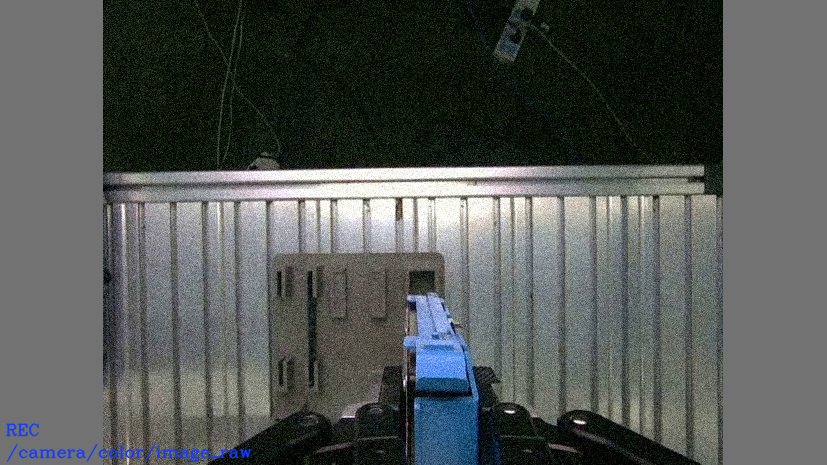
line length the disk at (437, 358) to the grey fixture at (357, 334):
35 centimetres.
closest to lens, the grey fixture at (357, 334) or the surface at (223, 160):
The grey fixture at (357, 334).
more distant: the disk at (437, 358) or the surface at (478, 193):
The surface at (478, 193).
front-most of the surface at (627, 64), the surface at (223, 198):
The surface at (223, 198).
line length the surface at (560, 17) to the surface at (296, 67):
93 centimetres.
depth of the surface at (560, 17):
131 centimetres.
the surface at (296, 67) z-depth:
132 centimetres.
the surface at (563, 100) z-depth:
132 centimetres.
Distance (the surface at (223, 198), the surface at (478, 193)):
31 centimetres.
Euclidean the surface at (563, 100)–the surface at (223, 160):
120 centimetres.
